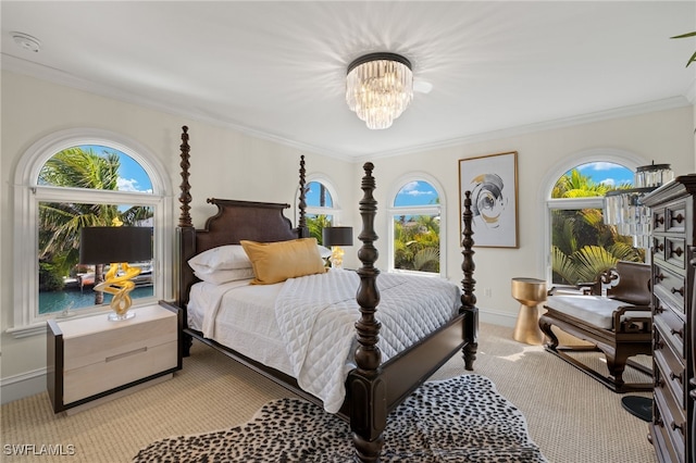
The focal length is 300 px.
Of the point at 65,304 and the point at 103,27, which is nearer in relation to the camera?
the point at 103,27

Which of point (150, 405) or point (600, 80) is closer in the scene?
point (150, 405)

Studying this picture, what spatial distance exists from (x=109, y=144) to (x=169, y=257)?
3.91ft

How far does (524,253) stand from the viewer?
12.6 ft

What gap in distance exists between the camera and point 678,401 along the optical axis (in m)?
1.24

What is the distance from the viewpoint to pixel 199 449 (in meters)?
1.80

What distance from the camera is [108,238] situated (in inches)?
87.5

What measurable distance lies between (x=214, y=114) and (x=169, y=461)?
10.4ft

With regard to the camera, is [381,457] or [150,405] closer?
[381,457]

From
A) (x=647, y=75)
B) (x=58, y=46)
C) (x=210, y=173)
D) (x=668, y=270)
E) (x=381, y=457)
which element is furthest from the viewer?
(x=210, y=173)

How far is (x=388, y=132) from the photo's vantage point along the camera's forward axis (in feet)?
13.3

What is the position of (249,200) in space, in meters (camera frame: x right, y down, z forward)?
(-1.27, -0.40, 3.87)

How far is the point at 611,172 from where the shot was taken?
134 inches

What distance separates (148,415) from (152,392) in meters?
0.32

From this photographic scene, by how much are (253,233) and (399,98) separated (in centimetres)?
234

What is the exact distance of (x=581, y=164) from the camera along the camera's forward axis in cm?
355

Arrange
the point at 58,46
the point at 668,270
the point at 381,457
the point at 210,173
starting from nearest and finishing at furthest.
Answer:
the point at 668,270 < the point at 381,457 < the point at 58,46 < the point at 210,173

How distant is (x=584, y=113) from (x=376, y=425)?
152 inches

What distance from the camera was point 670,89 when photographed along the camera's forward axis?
281cm

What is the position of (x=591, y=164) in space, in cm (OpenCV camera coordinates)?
(284, -78, 351)

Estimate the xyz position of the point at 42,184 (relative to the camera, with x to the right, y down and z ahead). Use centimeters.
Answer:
(-253, -39, 250)

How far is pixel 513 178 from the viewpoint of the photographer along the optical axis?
390 cm

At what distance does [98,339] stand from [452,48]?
3294 millimetres
